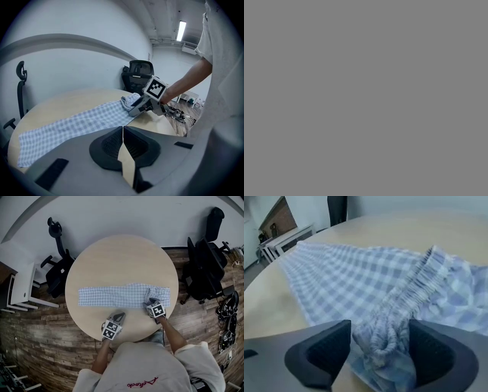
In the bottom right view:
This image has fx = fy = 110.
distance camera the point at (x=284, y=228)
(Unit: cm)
233.7 centimeters

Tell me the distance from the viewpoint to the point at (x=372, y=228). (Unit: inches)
15.1 inches

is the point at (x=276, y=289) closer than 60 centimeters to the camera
yes

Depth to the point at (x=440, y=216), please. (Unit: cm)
30.4 centimeters

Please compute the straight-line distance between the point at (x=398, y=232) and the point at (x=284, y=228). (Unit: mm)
3356 millimeters

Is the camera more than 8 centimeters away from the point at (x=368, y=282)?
yes

